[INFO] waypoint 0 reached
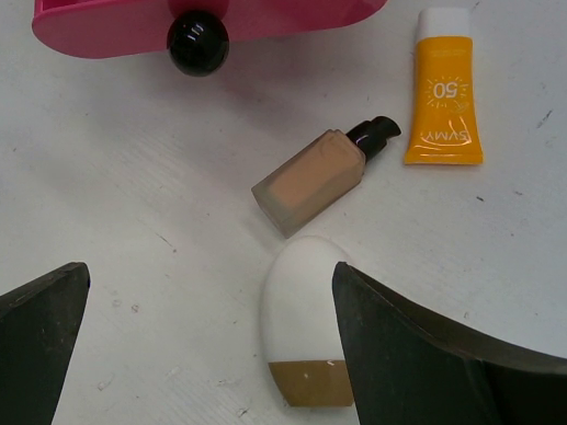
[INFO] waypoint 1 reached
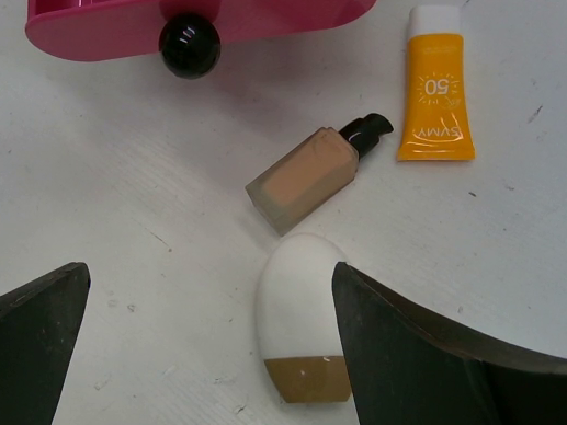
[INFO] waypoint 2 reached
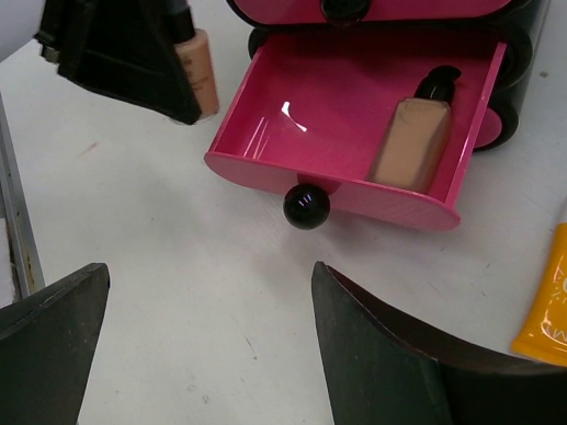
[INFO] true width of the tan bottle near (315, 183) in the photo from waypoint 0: 39 mm
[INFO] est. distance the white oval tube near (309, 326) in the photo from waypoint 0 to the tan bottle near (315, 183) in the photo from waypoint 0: 86 mm
